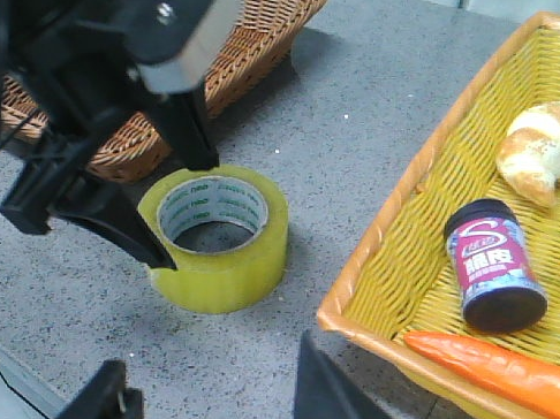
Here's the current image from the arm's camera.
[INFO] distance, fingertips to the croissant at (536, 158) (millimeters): 403
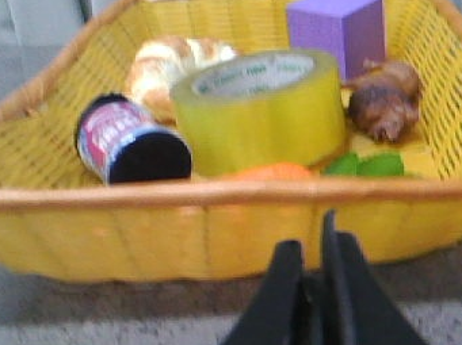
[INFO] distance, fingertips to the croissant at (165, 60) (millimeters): 407
